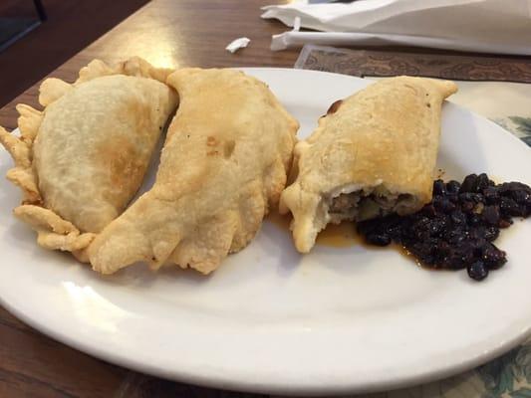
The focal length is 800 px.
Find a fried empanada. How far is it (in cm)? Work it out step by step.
Pixel: (205, 176)
Endpoints: (112, 272), (267, 89)
Apparent size = √((267 − 112)² + (272 − 89)²) = 240 px
Actual size ≈ 11.5 cm
Depth = focal length × actual size / apparent size = 800 × 11.5 / 240 = 38.3 cm
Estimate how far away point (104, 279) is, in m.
0.366
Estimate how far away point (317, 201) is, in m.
0.380
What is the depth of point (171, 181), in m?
0.377
